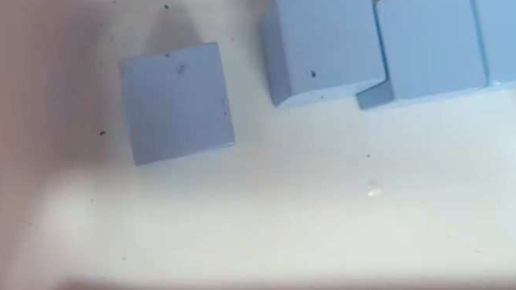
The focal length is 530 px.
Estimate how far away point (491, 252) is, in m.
0.18
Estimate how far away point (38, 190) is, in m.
0.17
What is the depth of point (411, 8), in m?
0.16
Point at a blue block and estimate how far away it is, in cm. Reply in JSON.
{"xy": [177, 108], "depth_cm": 15.2}
